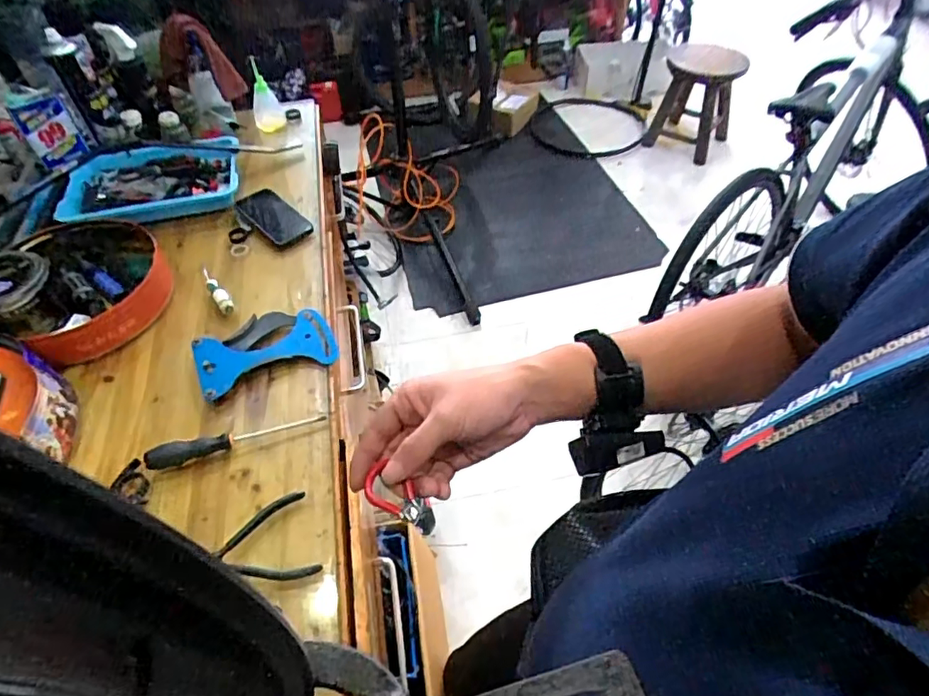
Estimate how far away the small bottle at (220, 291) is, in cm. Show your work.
Edges: (204, 268), (230, 313)
Physical size ≈ 8.5 cm
Size in pixels = sqrt((230 - 204)^2 + (313 - 268)^2) = 52 px
Focal length ≈ 550 px
Distance = focal length * physical size / size in pixels = 550 * 8.5 / 52 = 89.9 cm
